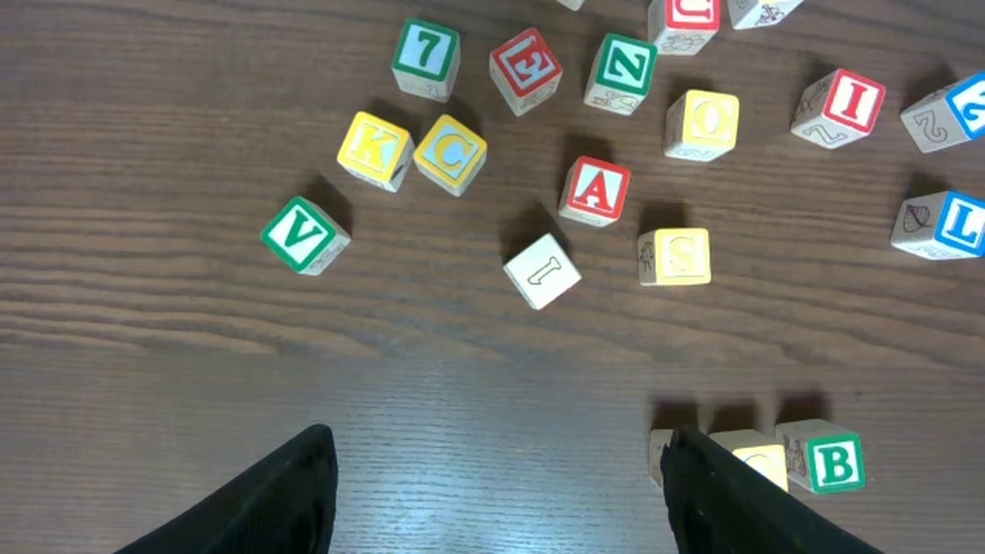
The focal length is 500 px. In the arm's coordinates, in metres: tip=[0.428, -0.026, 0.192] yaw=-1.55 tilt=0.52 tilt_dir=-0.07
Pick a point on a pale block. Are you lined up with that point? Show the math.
Pale block: at (542, 271)
Where the gripper would land: (475, 355)
Error right in the picture ≈ 0.034 m
Error up in the picture ≈ 0.047 m
Picture right, in the arm's axes = (cos(yaw), sin(yaw)) = (cos(-1.55), sin(-1.55)) = (0.021, -1.000)
Picture up, in the arm's axes = (-sin(yaw), cos(yaw)) = (1.000, 0.021)
Move = error right × picture right + error up × picture up = 0.034 × (0.021, -1.000) + 0.047 × (1.000, 0.021) = (0.048, -0.033) m
Goal = tip + move = (0.428, -0.026) + (0.048, -0.033) = (0.476, -0.059) m
Length of the move = √(0.048² + (-0.033)²) = 0.058 m
Lined up (within 0.02 m)? 0.058 ≥ 0.02, so no
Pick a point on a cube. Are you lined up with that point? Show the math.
Cube: at (839, 106)
Where the gripper would land: (475, 355)
Error right in the picture ≈ 0.198 m
Error up in the picture ≈ 0.141 m
Picture right, in the arm's axes = (cos(yaw), sin(yaw)) = (cos(-1.55), sin(-1.55)) = (0.021, -1.000)
Picture up, in the arm's axes = (-sin(yaw), cos(yaw)) = (1.000, 0.021)
Move = error right × picture right + error up × picture up = 0.198 × (0.021, -1.000) + 0.141 × (1.000, 0.021) = (0.145, -0.195) m
Goal = tip + move = (0.428, -0.026) + (0.145, -0.195) = (0.573, -0.221) m
Length of the move = √(0.145² + (-0.195)²) = 0.243 m
Lined up (within 0.02 m)? 0.243 ≥ 0.02, so no
